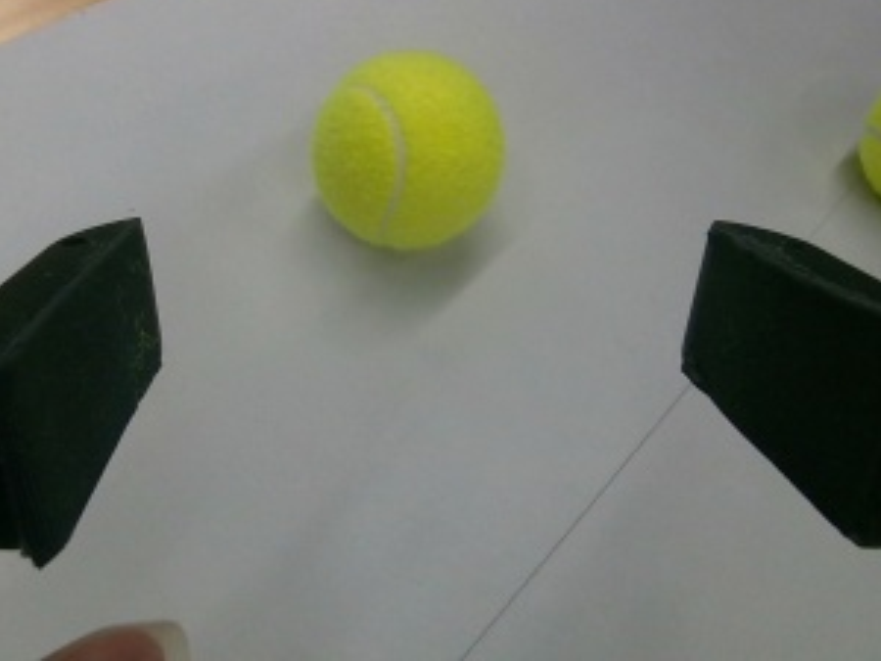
Q: Camera distance of the tennis ball at [409, 127]? [inches]
A: 7.5 inches.
Q: Does the tennis ball at [409, 127] measure less than 3 inches from side to side? Return a boolean.
A: True
